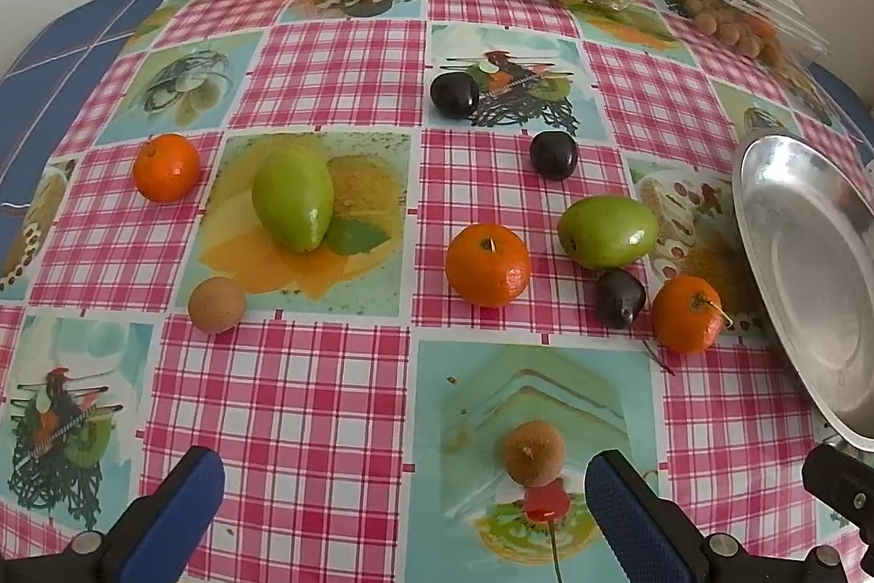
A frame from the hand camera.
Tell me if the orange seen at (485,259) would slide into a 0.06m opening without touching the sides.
Yes.
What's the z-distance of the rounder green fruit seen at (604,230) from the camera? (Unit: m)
Close to 0.18m.
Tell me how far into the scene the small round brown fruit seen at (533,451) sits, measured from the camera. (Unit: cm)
It's 15cm away.
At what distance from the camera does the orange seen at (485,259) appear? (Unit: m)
Approximately 0.18m.
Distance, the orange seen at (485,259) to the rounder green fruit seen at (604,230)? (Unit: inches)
About 2in apart.
